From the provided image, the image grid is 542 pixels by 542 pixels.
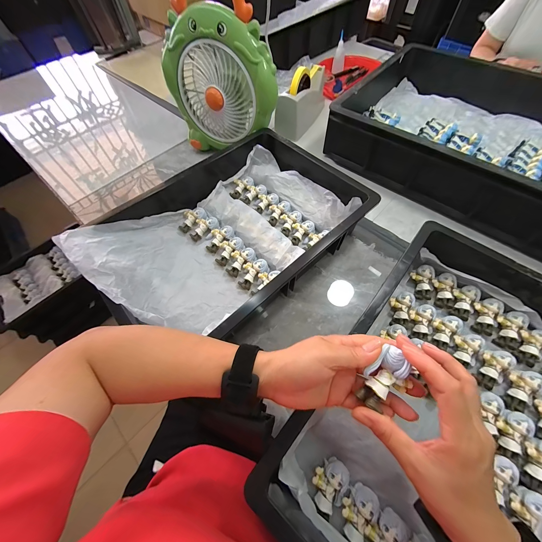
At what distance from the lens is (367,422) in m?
0.208

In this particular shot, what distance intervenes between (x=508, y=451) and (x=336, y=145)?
62.2cm

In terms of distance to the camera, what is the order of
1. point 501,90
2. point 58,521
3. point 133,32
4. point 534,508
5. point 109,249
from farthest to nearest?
point 133,32
point 501,90
point 109,249
point 534,508
point 58,521

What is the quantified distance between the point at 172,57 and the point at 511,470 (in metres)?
0.833

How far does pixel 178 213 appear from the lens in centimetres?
49.0

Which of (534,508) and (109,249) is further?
(109,249)

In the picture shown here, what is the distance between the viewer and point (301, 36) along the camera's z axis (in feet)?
2.580

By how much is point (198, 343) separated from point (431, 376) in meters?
0.217

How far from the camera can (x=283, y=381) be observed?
21.4 centimetres

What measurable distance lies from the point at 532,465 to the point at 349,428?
21.2 cm

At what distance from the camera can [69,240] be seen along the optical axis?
37.6cm

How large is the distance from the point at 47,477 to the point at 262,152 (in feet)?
1.841

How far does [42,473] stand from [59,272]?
1.730 metres

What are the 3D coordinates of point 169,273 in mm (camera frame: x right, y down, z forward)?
(-190, 4, 430)

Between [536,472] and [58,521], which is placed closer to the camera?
[58,521]

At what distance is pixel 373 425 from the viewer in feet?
0.678

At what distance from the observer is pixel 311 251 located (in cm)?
35.1

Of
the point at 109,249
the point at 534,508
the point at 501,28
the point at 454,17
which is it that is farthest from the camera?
the point at 454,17

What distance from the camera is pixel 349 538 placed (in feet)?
0.824

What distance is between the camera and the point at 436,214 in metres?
0.503

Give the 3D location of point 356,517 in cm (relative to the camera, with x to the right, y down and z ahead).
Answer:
(9.5, 27.3, 25.5)

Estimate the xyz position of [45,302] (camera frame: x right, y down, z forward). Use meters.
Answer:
(-1.110, 0.153, 1.137)

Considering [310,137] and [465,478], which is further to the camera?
[310,137]
